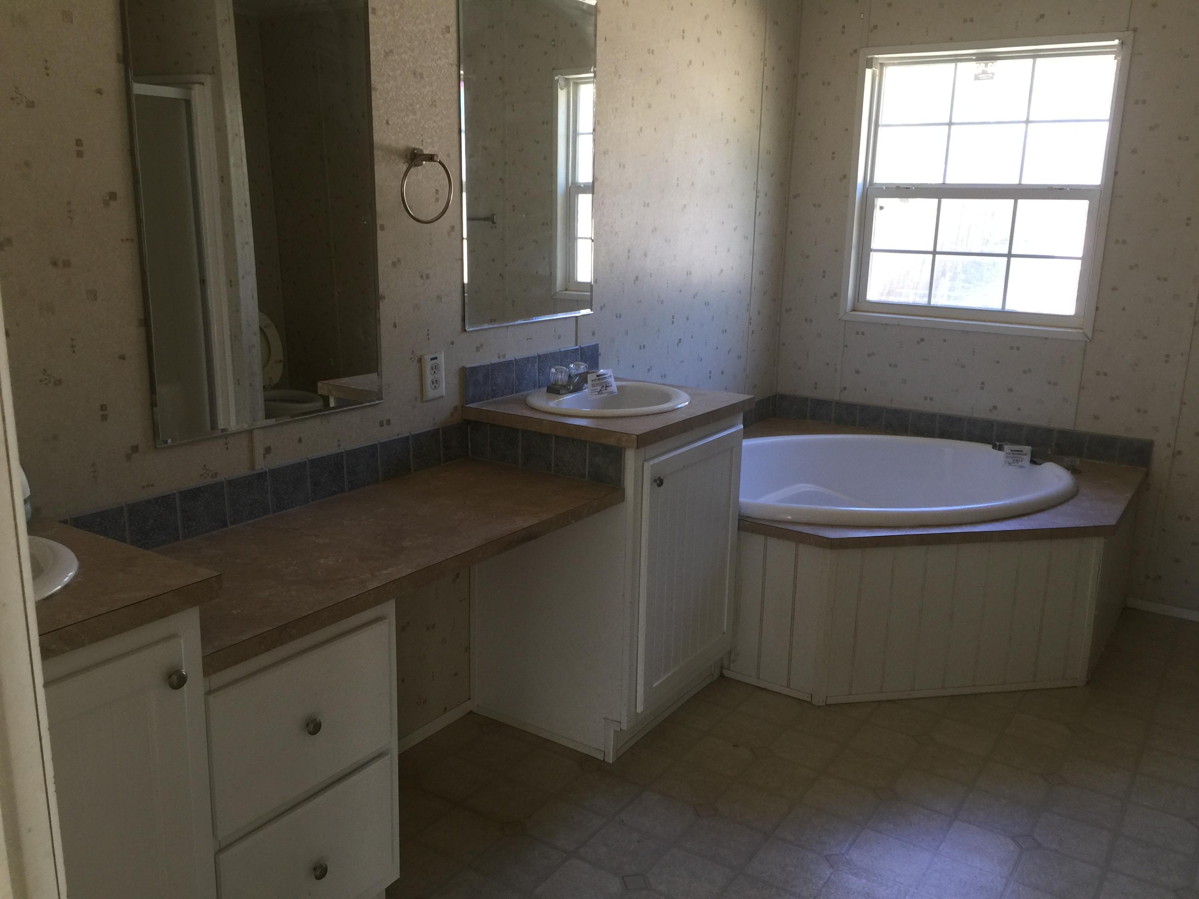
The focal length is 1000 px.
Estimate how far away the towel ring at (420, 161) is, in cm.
238.8
